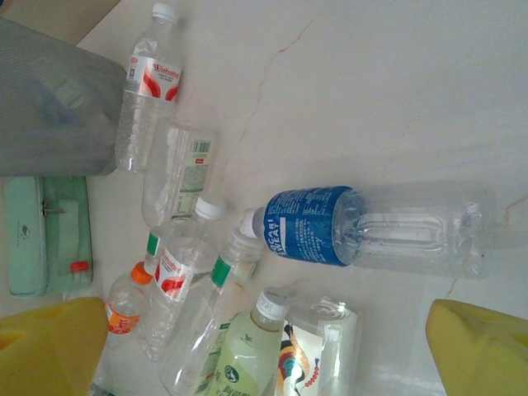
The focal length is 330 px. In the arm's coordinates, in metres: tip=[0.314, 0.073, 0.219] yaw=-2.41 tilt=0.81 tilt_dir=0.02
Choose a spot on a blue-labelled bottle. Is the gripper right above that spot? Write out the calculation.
Blue-labelled bottle: at (417, 227)
Where the gripper would land: (428, 246)
Offset right in the picture ≈ -0.009 m
Offset up in the picture ≈ 0.015 m
Picture right, in the arm's axes = (cos(yaw), sin(yaw)) = (cos(-2.41), sin(-2.41)) = (-0.744, -0.668)
Picture up, in the arm's axes = (-sin(yaw), cos(yaw)) = (0.668, -0.744)
Move = offset right × picture right + offset up × picture up = -0.009 × (-0.744, -0.668) + 0.015 × (0.668, -0.744) = (0.017, -0.005) m
New position = tip + move = (0.314, 0.073) + (0.017, -0.005) = (0.331, 0.068) m
Distance to move = √(0.017² + (-0.005)²) = 0.018 m
Lined up (within 0.02 m)? 0.018 < 0.02, so yes
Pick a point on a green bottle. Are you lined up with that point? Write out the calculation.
Green bottle: at (246, 366)
Where the gripper would land: (428, 246)
Offset right in the picture ≈ -0.142 m
Offset up in the picture ≈ -0.117 m
Picture right, in the arm's axes = (cos(yaw), sin(yaw)) = (cos(-2.41), sin(-2.41)) = (-0.744, -0.668)
Picture up, in the arm's axes = (-sin(yaw), cos(yaw)) = (0.668, -0.744)
Move = offset right × picture right + offset up × picture up = -0.142 × (-0.744, -0.668) + (-0.117) × (0.668, -0.744) = (0.027, 0.182) m
New position = tip + move = (0.314, 0.073) + (0.027, 0.182) = (0.341, 0.255) m
Distance to move = √(0.027² + 0.182²) = 0.184 m
Lined up (within 0.02 m)? 0.184 ≥ 0.02, so no
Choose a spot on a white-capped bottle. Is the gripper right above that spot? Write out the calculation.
White-capped bottle: at (154, 65)
Where the gripper would land: (428, 246)
Offset right in the picture ≈ -0.310 m
Offset up in the picture ≈ 0.212 m
Picture right, in the arm's axes = (cos(yaw), sin(yaw)) = (cos(-2.41), sin(-2.41)) = (-0.744, -0.668)
Picture up, in the arm's axes = (-sin(yaw), cos(yaw)) = (0.668, -0.744)
Move = offset right × picture right + offset up × picture up = -0.310 × (-0.744, -0.668) + 0.212 × (0.668, -0.744) = (0.372, 0.049) m
New position = tip + move = (0.314, 0.073) + (0.372, 0.049) = (0.686, 0.122) m
Distance to move = √(0.372² + 0.049²) = 0.375 m
Lined up (within 0.02 m)? 0.375 ≥ 0.02, so no
